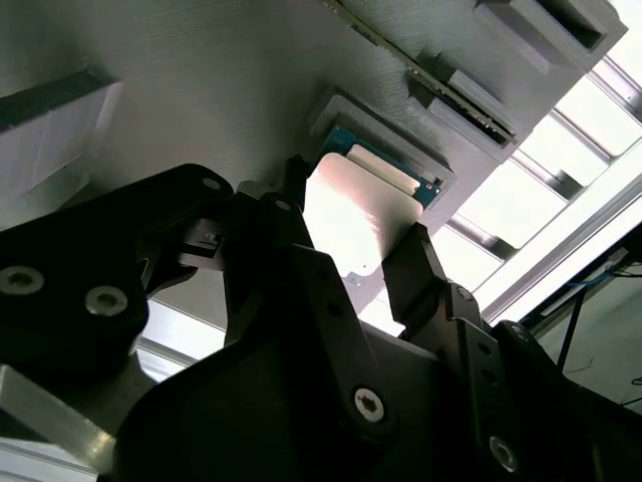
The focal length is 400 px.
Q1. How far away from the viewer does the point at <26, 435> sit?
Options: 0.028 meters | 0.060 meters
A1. 0.060 meters

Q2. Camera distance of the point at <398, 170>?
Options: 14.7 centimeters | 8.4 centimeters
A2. 14.7 centimeters

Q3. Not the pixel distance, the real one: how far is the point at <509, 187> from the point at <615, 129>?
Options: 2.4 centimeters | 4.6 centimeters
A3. 4.6 centimeters

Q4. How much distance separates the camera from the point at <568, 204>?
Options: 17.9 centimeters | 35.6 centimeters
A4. 17.9 centimeters

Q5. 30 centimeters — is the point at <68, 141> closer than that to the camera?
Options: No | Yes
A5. Yes

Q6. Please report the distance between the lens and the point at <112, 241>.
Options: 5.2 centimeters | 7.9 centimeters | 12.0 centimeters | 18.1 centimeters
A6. 7.9 centimeters

